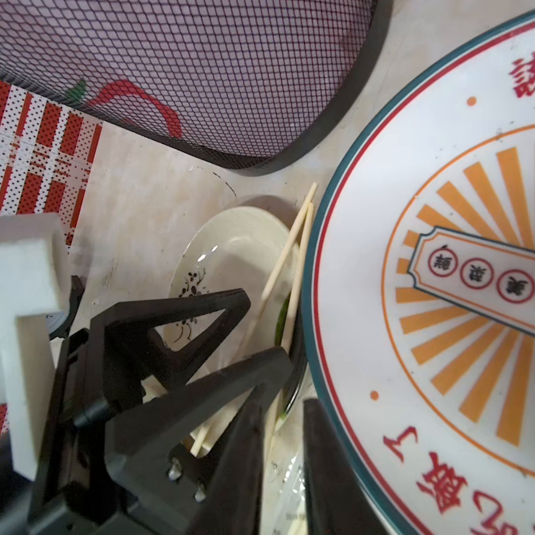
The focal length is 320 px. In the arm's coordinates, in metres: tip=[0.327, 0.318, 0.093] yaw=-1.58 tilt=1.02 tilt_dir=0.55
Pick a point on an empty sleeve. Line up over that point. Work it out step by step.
Empty sleeve: at (286, 481)
Spot straight below the gripper: (382, 408)
Offset right in the picture ≈ -0.069 m
Offset up in the picture ≈ -0.043 m
Picture right, in the arm's axes = (cos(yaw), sin(yaw)) = (cos(-1.58), sin(-1.58)) = (-0.009, -1.000)
Picture up, in the arm's axes = (-sin(yaw), cos(yaw)) = (1.000, -0.009)
Move = offset right × picture right + offset up × picture up = -0.069 × (-0.009, -1.000) + (-0.043) × (1.000, -0.009) = (-0.042, 0.069) m
Goal = tip + move = (0.327, 0.318) + (-0.042, 0.069) = (0.285, 0.387) m
Length of the move = √((-0.042)² + 0.069²) = 0.081 m
Lined up already (within 0.02 m)? 0.081 ≥ 0.02, so no
